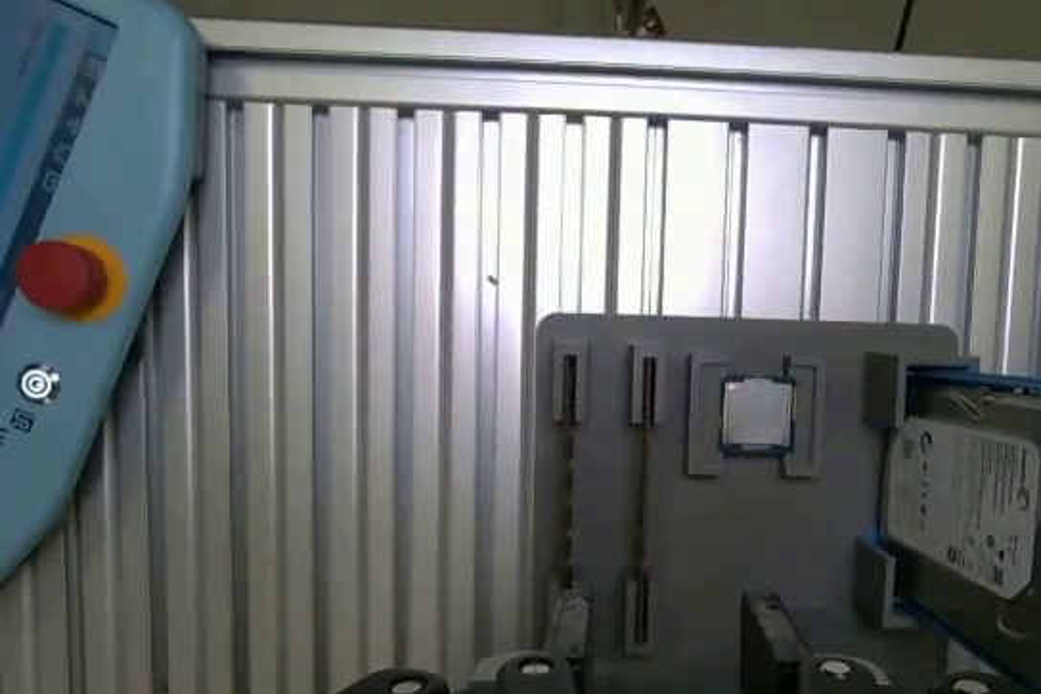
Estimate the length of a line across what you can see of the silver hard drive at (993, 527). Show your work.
Physical size ≈ 9.9 cm
Endpoints: (981, 652), (1007, 392)
Apparent size = √((1007 - 981)² + (652 - 392)²) = 261 px
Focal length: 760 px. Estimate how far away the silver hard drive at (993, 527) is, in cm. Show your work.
Distance from the camera = focal length × physical size / apparent size = 760 × 9.9 / 261 = 28.8 cm
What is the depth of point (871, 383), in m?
0.36
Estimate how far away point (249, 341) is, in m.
0.36
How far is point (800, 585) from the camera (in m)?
0.38
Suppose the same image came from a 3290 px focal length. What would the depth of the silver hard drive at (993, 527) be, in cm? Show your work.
Distance from the camera = focal length × physical size / apparent size = 3290 × 9.9 / 261 = 124.8 cm
